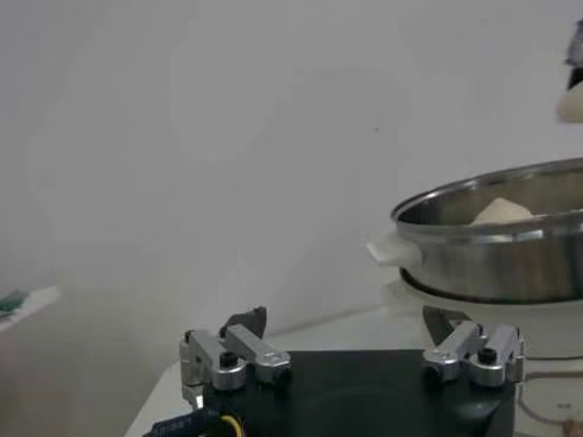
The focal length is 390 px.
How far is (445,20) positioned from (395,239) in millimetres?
463

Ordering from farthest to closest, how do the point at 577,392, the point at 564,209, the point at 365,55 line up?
the point at 365,55
the point at 564,209
the point at 577,392

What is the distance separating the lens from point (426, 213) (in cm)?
51.9

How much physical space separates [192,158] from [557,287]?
59.2cm

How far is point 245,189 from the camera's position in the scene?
723 millimetres

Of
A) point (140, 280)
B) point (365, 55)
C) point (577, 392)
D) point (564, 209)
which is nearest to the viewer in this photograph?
point (577, 392)

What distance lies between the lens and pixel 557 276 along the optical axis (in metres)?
0.303

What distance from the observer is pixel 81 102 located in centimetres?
70.2

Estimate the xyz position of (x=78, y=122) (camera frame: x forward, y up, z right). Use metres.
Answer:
(0.708, 0.165, -0.366)

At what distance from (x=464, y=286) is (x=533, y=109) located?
50.7 centimetres

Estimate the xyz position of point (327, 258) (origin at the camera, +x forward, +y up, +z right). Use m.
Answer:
(0.743, -0.076, 0.069)

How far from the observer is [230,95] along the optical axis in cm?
69.5

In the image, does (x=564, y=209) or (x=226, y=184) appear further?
(x=226, y=184)

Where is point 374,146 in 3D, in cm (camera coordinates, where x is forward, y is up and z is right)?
(70.3, 13.0, 15.2)

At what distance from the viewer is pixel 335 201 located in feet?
2.371

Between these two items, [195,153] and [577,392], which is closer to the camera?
[577,392]

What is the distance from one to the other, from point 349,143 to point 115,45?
16.91 inches

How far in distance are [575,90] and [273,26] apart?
0.469m

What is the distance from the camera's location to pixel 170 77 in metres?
0.692

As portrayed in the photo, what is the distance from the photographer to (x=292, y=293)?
2.483 ft

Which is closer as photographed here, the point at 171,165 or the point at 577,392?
the point at 577,392

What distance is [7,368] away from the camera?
0.791 meters

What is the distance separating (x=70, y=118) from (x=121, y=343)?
0.426 meters
